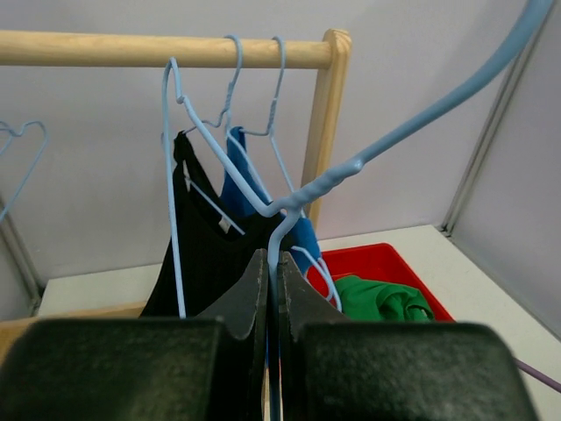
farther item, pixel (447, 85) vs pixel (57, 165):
pixel (447, 85)
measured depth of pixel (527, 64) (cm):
83.9
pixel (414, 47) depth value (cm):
75.4
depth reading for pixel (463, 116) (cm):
90.5
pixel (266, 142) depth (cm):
77.7
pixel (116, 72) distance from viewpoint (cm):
60.6
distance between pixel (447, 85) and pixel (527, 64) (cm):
20.8
